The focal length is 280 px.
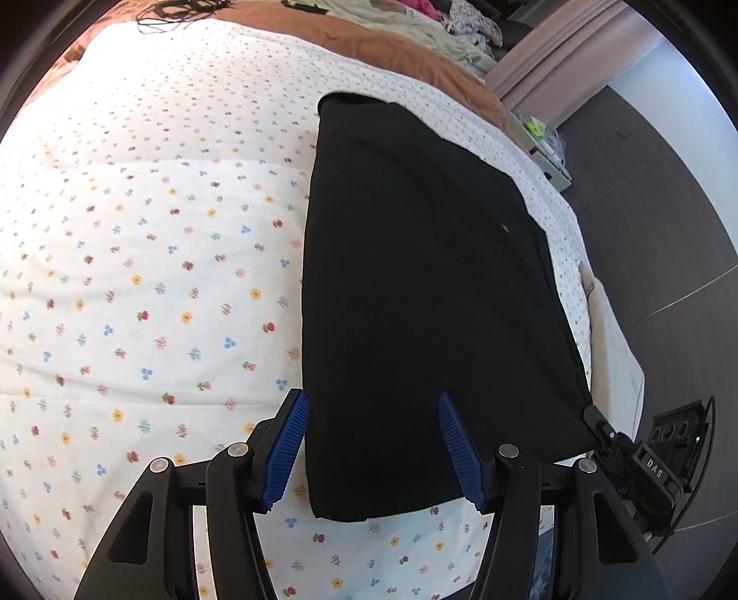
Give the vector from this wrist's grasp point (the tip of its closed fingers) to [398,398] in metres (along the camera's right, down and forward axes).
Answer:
(0.015, 0.005, 0.006)

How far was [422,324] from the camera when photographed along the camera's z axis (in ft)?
0.518

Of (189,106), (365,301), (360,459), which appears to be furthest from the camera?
(189,106)

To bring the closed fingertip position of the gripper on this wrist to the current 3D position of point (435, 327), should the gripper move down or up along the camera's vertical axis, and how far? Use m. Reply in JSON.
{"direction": "up", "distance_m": 0.030}

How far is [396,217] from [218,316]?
13.4 centimetres

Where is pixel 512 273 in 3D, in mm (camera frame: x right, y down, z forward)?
(119, -38, 213)

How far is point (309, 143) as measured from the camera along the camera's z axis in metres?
0.285

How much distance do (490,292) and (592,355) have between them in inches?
14.59

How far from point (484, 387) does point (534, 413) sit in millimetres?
59

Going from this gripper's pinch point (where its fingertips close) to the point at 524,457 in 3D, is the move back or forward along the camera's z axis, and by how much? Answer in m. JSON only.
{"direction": "back", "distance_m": 0.064}

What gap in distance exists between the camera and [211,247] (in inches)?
7.34

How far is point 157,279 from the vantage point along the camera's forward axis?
155 mm

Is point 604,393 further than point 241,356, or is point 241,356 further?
point 604,393

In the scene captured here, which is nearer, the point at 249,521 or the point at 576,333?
the point at 249,521

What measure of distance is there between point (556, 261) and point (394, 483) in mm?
519

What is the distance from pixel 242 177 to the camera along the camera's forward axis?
224 millimetres

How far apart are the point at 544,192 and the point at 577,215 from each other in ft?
3.362

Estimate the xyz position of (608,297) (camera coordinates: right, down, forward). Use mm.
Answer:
(1274, -117, 1114)

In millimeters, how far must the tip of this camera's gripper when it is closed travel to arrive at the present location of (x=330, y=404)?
20

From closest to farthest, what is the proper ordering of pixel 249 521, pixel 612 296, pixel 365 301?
pixel 249 521 → pixel 365 301 → pixel 612 296

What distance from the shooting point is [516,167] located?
0.590 metres

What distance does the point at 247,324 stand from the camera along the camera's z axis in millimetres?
179

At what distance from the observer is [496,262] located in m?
0.207

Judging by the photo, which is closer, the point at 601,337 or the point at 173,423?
the point at 173,423

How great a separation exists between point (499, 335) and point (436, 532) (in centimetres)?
17.0

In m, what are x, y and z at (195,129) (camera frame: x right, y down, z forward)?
(-0.196, -0.213, 0.219)

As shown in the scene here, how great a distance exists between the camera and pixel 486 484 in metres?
0.062
